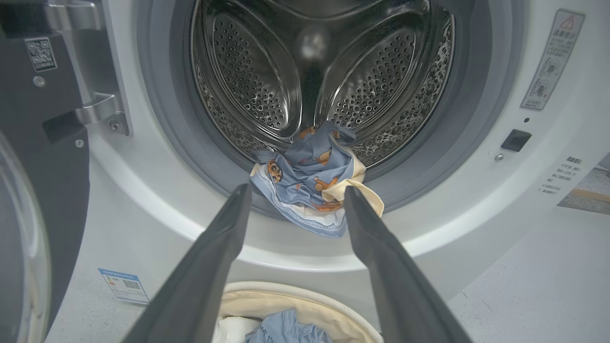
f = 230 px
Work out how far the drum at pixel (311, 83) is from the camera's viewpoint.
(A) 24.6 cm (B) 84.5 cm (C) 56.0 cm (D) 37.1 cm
C
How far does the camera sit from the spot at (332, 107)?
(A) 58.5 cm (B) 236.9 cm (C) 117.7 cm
A
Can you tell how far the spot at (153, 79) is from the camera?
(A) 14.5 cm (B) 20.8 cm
B
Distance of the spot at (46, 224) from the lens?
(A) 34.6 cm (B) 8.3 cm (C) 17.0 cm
C
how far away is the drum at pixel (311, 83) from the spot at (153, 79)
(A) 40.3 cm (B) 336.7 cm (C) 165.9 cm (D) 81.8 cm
A
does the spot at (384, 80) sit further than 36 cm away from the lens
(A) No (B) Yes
B
